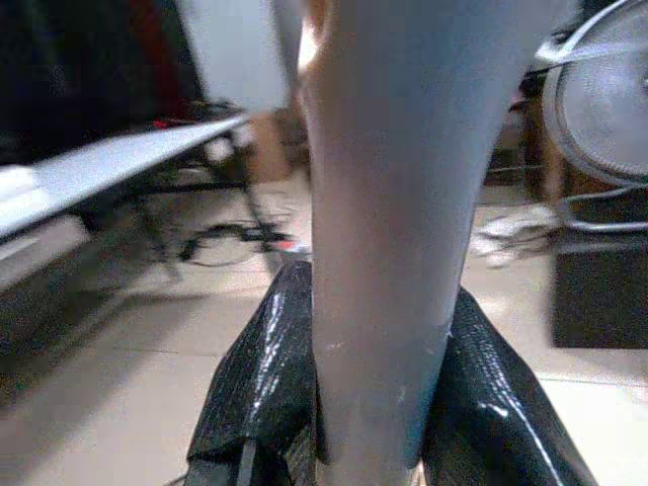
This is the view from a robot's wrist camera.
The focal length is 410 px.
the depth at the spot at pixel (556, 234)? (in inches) Approximately 36.8 in
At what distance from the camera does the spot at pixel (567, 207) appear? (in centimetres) Approximately 100.5 cm
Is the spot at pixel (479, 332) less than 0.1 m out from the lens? Yes
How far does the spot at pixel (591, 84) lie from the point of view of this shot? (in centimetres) Approximately 87.7 cm
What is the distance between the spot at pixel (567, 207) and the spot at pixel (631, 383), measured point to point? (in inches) Approximately 16.2 in
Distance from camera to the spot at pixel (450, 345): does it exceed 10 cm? No
